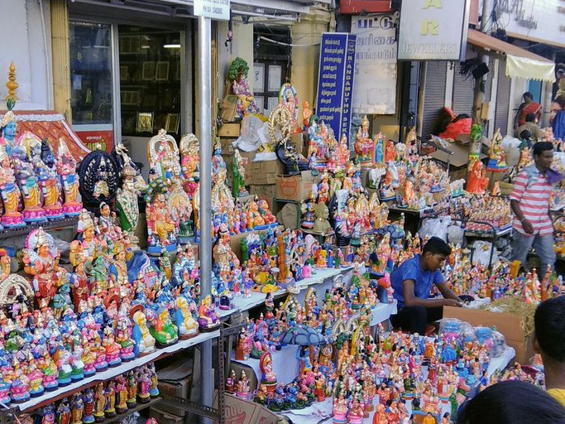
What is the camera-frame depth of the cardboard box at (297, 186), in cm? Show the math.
Edges: (276, 186), (313, 186)
Real span across the view ≈ 32.1 cm
Span in pixels = 313 − 276 = 37 px
Focal length ≈ 720 px
Depth = focal length × real span / span in pixels = 720 × 32.1 / 37 = 624.6 cm
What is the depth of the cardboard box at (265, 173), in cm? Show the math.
Edges: (245, 172), (281, 171)
Real span across the view ≈ 32.0 cm
Span in pixels = √((281 − 245)² + (172 − 171)²) = 36 px
Depth = focal length × real span / span in pixels = 720 × 32.0 / 36 = 640.0 cm
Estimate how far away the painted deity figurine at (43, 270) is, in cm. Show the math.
Edges: (45, 231), (40, 303)
Real span across the view ≈ 35.2 cm
Span in pixels = √((45 − 40)² + (303 − 231)²) = 72 px
Depth = focal length × real span / span in pixels = 720 × 35.2 / 72 = 352.0 cm
